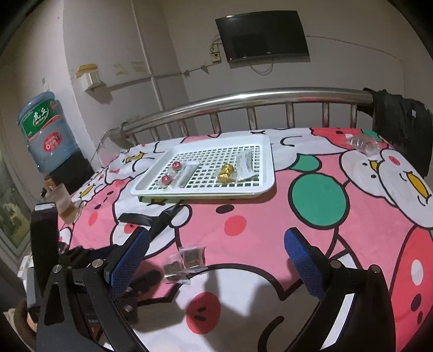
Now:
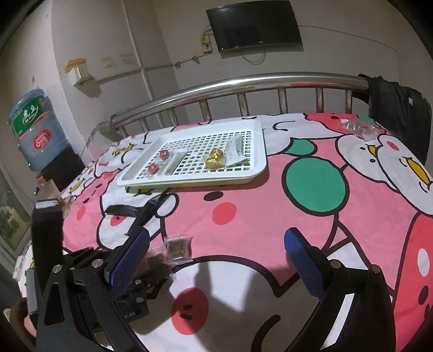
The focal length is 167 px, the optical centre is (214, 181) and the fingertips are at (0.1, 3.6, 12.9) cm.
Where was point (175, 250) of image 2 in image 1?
[191, 260]
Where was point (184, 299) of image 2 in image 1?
[199, 302]
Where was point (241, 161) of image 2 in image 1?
[251, 176]
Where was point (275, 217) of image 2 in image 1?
[281, 230]
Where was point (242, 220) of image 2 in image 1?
[251, 232]
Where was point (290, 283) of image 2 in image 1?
[294, 288]
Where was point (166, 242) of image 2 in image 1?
[181, 252]
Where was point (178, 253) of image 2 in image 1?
[194, 262]
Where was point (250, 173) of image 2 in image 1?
[259, 189]
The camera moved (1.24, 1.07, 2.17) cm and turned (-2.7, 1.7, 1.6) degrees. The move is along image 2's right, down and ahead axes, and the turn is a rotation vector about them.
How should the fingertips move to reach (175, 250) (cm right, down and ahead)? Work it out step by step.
In image 1: (191, 260)
Lens distortion: small
With the camera's turn undone = (191, 260) rotated by (2.7, -1.7, -1.6) degrees = (189, 252)
Disparity in x = 189 − 175 = 14 px
Pixels from centre = 189 − 214 = -25 px
Depth = (focal length × move right − pixels from centre × move ahead) ÷ disparity = (167 × 1.24 − (-25) × 2.17) ÷ 14 = (207.08 − (-54.25)) ÷ 14 = 261.33 ÷ 14 = 18.7 cm
Right of the camera ≈ -4.8 cm
Down from the camera ≈ 8.5 cm
From the fingertips = (right, down, depth) − fingertips = (-4.8, 8.5, 18.7) − (0.1, 3.6, 12.9) = (-4.9, 4.9, 5.8) cm
If I closed now, would that point be between the fingertips? no
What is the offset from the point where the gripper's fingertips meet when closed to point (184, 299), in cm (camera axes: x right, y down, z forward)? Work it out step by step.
In image 1: (199, 302)
Lens distortion: too large to triangulate
Estimated depth ≈ 14.9 cm
Right of the camera ≈ -3.3 cm
Down from the camera ≈ 13.1 cm
From the fingertips = (right, down, depth) − fingertips = (-3.3, 13.1, 14.9) − (0.1, 3.6, 12.9) = (-3.4, 9.5, 2.0) cm
If I closed now, would that point be between the fingertips? no
